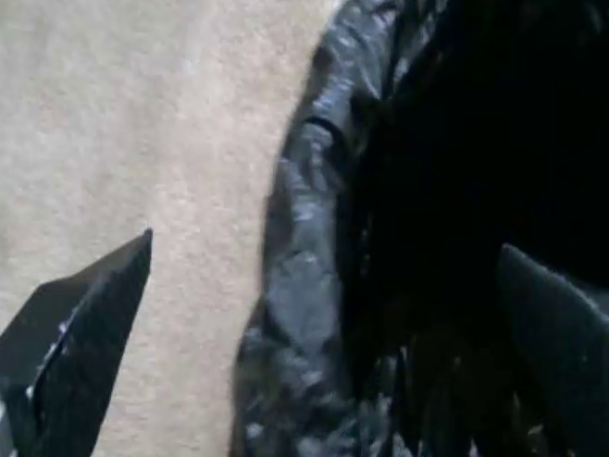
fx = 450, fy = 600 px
From the camera, how far is the point at (207, 348)? -> 35.3 cm.
Is it more than 20 cm from the camera to the point at (155, 143)? Return a boolean. -> True
Give me the depth of the point at (326, 9). -> 52.3 cm.
I'd like the distance from the camera to the point at (228, 317). -> 36.6 cm.
I want to know how far the point at (218, 196) is from the camera. -> 40.4 cm.
